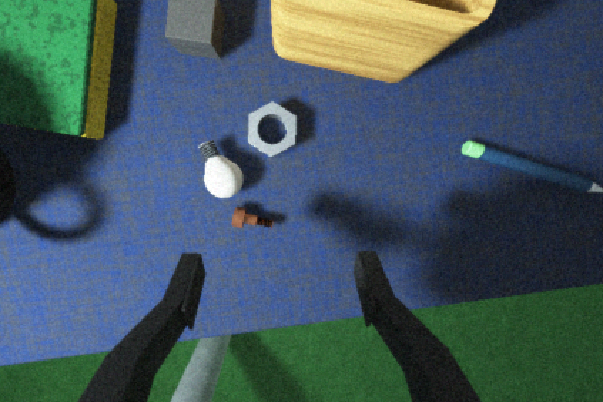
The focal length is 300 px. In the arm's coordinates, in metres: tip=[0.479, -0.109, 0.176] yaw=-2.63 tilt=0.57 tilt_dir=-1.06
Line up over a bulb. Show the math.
Bulb: pixel (220, 171)
Spot straight below the gripper: (279, 232)
Offset right in the image ≈ -0.039 m
Offset up in the image ≈ 0.046 m
Image right, in the arm's axes = (cos(yaw), sin(yaw)) = (cos(-2.63), sin(-2.63)) = (-0.872, -0.490)
Image up, in the arm's axes = (-sin(yaw), cos(yaw)) = (0.490, -0.872)
Move = offset right · image right + offset up · image up = -0.039 · (-0.872, -0.490) + 0.046 · (0.490, -0.872) = (0.057, -0.021) m
Goal = tip + move = (0.479, -0.109) + (0.057, -0.021) = (0.536, -0.130) m
Distance to move = √(0.057² + (-0.021)²) = 0.061 m
Already lined up (within 0.02 m)? 0.061 ≥ 0.02, so no
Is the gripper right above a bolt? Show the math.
Bolt: pixel (248, 218)
Spot straight below the gripper: (279, 232)
Offset right in the image ≈ -0.022 m
Offset up in the image ≈ 0.012 m
Image right, in the arm's axes = (cos(yaw), sin(yaw)) = (cos(-2.63), sin(-2.63)) = (-0.872, -0.490)
Image up, in the arm's axes = (-sin(yaw), cos(yaw)) = (0.490, -0.872)
Move = offset right · image right + offset up · image up = -0.022 · (-0.872, -0.490) + 0.012 · (0.490, -0.872) = (0.025, 0.000) m
Goal = tip + move = (0.479, -0.109) + (0.025, 0.000) = (0.504, -0.109) m
Distance to move = √(0.025² + 0.000²) = 0.025 m
Lined up (within 0.02 m)? 0.025 ≥ 0.02, so no
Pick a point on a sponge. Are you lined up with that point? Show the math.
Sponge: pixel (47, 50)
Spot straight below the gripper: (279, 232)
Offset right in the image ≈ -0.143 m
Offset up in the image ≈ 0.121 m
Image right, in the arm's axes = (cos(yaw), sin(yaw)) = (cos(-2.63), sin(-2.63)) = (-0.872, -0.490)
Image up, in the arm's axes = (-sin(yaw), cos(yaw)) = (0.490, -0.872)
Move = offset right · image right + offset up · image up = -0.143 · (-0.872, -0.490) + 0.121 · (0.490, -0.872) = (0.184, -0.035) m
Goal = tip + move = (0.479, -0.109) + (0.184, -0.035) = (0.663, -0.144) m
Distance to move = √(0.184² + (-0.035)²) = 0.187 m
Lined up (within 0.02 m)? 0.187 ≥ 0.02, so no
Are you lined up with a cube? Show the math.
Cube: pixel (194, 23)
Spot straight below the gripper: (279, 232)
Offset right in the image ≈ -0.051 m
Offset up in the image ≈ 0.138 m
Image right, in the arm's axes = (cos(yaw), sin(yaw)) = (cos(-2.63), sin(-2.63)) = (-0.872, -0.490)
Image up, in the arm's axes = (-sin(yaw), cos(yaw)) = (0.490, -0.872)
Move = offset right · image right + offset up · image up = -0.051 · (-0.872, -0.490) + 0.138 · (0.490, -0.872) = (0.112, -0.095) m
Goal = tip + move = (0.479, -0.109) + (0.112, -0.095) = (0.591, -0.204) m
Distance to move = √(0.112² + (-0.095)²) = 0.147 m
Lined up (within 0.02 m)? 0.147 ≥ 0.02, so no
